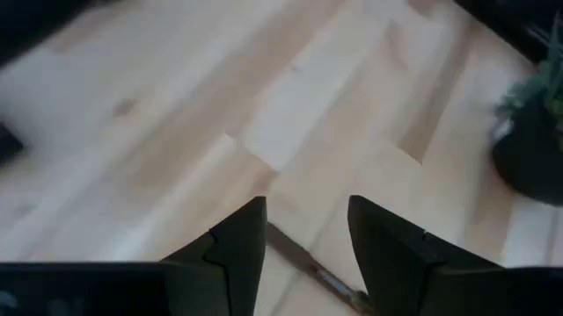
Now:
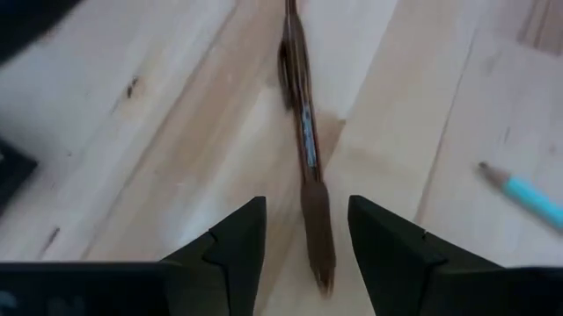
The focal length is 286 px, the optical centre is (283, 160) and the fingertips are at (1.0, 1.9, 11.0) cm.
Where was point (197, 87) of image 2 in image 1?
[174, 121]
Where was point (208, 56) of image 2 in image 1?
[186, 102]
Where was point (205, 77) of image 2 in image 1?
[182, 115]
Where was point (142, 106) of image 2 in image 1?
[127, 123]
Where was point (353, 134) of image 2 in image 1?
[279, 184]
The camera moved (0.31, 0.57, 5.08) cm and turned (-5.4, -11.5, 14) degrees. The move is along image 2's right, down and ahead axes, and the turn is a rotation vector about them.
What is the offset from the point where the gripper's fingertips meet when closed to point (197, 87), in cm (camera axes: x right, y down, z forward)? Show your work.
Match in image 1: (174, 121)
Lens distortion: small
Without the rotation = (174, 121) rotated by (5.4, 11.5, -14) degrees = (225, 116)
Disparity in y = 116 − 87 = 29 px
Pixels from centre = 116 − 160 = -44 px
Depth = (focal length × move down − pixels from centre × move ahead) / disparity = (286 × 0.57 − (-44) × 5.08) / 29 = (163.02 − (-223.52)) / 29 = 386.54 / 29 = 13.3 cm
Right of the camera = (x − centre x) × depth / focal length = (197 − 283) × 13.3 / 286 = -4.0 cm
Down from the camera = (y − centre y) × depth / focal length = (87 − 160) × 13.3 / 286 = -3.4 cm
From the fingertips = (right, down, depth) − fingertips = (-4.0, -3.4, 13.3) − (1.0, 1.9, 11.0) = (-5.0, -5.3, 2.3) cm
Between the fingers? no
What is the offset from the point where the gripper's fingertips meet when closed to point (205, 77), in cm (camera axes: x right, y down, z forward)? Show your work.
Match in image 1: (182, 115)
Lens distortion: small
Without the rotation = (182, 115) rotated by (5.4, 11.5, -14) degrees = (231, 108)
Disparity in y = 108 − 77 = 31 px
Pixels from centre = 108 − 160 = -52 px
Depth = (focal length × move down − pixels from centre × move ahead) / disparity = (286 × 0.57 − (-52) × 5.08) / 31 = (163.02 − (-264.16)) / 31 = 427.18 / 31 = 13.8 cm
Right of the camera = (x − centre x) × depth / focal length = (205 − 283) × 13.8 / 286 = -3.8 cm
Down from the camera = (y − centre y) × depth / focal length = (77 − 160) × 13.8 / 286 = -4.0 cm
From the fingertips = (right, down, depth) − fingertips = (-3.8, -4.0, 13.8) − (1.0, 1.9, 11.0) = (-4.8, -5.9, 2.8) cm
Between the fingers? no
